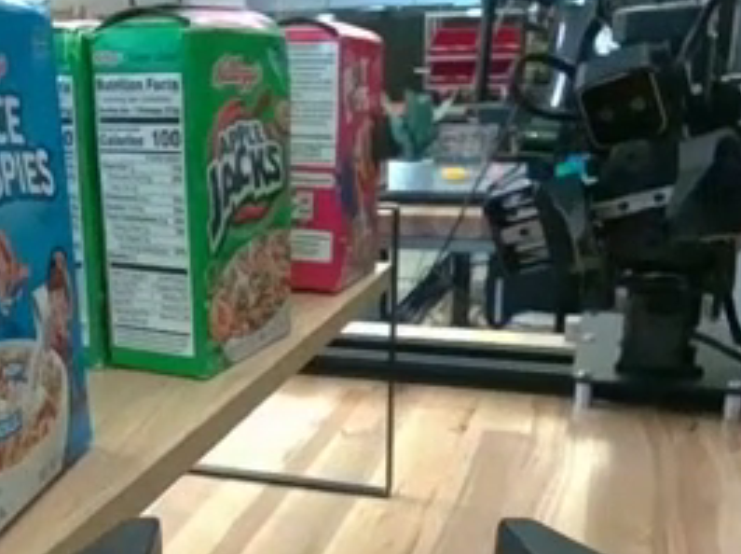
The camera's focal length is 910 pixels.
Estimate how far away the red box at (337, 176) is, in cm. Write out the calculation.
Physical span ≈ 12.2 cm
Edge pixels: (334, 22), (340, 288)
Span in pixels = sqrt((340 - 334)^2 + (288 - 22)^2) = 266 px
Depth = focal length * physical span / span in pixels = 910 * 12.2 / 266 = 41.7 cm
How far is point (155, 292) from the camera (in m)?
0.323
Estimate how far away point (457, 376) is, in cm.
76.7
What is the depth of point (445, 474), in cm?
59.9
